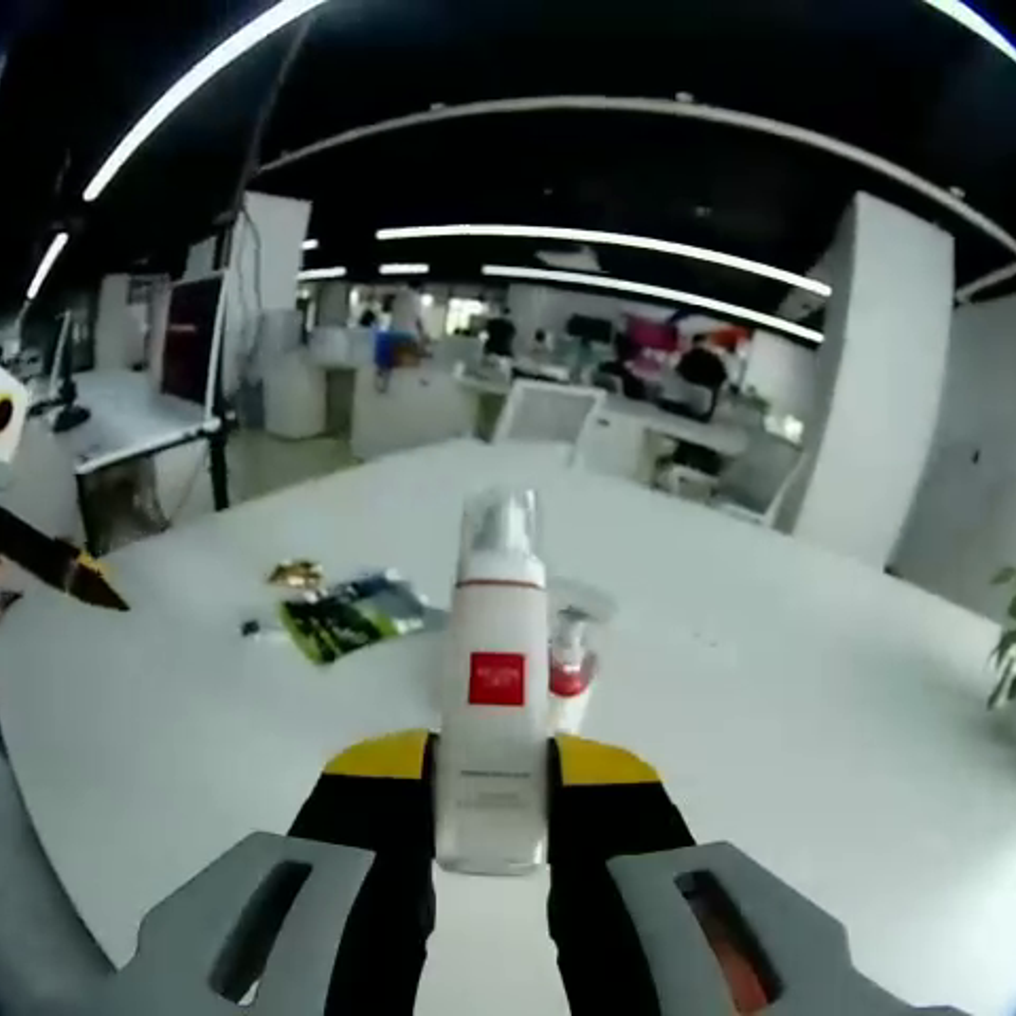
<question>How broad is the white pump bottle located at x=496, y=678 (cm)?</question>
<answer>~2.6 centimetres</answer>
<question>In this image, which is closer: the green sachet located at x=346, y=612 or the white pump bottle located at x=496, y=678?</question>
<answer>the white pump bottle</answer>
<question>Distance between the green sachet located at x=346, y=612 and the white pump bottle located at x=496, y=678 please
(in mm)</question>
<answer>~376 millimetres</answer>
